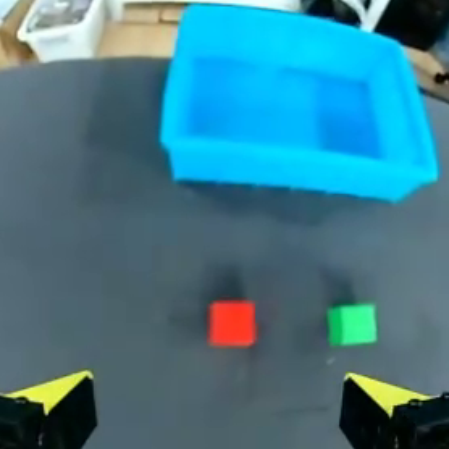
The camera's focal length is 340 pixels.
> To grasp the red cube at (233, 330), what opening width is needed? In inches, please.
1.2
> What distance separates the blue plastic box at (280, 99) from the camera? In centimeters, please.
32.3
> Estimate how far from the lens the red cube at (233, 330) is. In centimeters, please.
24.2
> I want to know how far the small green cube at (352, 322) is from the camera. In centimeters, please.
25.1
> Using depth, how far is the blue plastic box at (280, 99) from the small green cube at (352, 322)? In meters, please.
0.229
